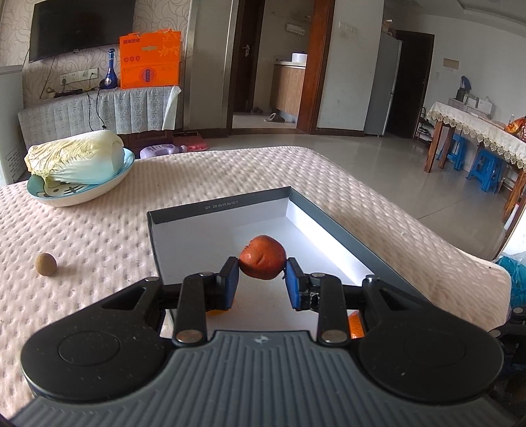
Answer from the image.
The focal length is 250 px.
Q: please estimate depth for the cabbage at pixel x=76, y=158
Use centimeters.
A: 28.0 cm
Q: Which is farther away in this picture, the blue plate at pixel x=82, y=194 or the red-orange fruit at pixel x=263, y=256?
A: the blue plate
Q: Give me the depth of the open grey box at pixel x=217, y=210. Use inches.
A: 10.3 in
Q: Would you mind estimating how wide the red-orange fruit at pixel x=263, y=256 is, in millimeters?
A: 28 mm
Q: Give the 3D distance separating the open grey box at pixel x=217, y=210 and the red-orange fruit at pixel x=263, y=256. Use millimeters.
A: 128 mm
